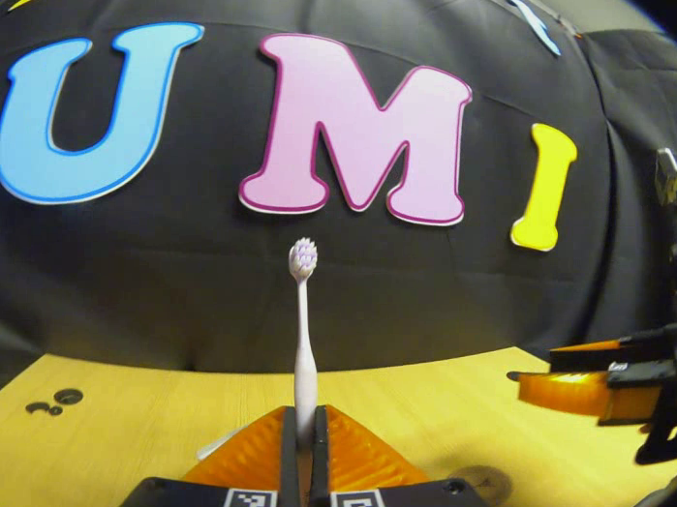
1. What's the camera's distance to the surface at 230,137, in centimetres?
35.5 cm
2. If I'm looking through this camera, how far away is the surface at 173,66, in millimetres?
295 mm
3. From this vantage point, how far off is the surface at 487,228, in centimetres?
52.6 cm
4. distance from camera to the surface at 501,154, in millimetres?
490 mm
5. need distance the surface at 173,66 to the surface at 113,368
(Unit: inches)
22.4 in
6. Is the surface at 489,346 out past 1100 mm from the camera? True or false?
false
